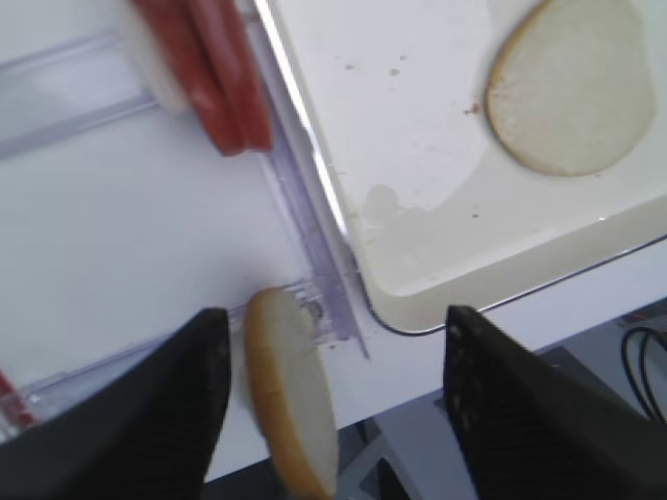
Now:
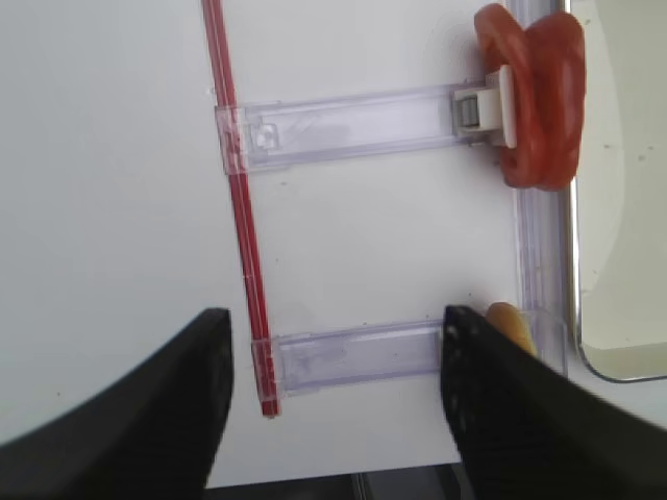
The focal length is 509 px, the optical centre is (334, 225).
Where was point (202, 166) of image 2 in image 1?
out of view
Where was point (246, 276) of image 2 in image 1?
out of view
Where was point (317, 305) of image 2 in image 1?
[59, 340]
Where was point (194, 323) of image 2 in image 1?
on the gripper
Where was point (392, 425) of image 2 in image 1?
hidden
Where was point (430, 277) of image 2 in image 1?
[190, 270]
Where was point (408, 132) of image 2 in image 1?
[92, 104]
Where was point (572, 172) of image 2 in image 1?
[267, 125]
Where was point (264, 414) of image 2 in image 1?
hidden
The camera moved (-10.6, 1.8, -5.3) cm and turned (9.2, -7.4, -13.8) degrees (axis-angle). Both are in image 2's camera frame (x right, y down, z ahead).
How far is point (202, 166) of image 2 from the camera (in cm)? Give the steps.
In image 1: out of view, so can't triangulate
Estimated depth: about 29.4 cm
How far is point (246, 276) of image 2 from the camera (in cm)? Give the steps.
In image 1: out of view, so can't triangulate
Estimated depth: about 30.7 cm
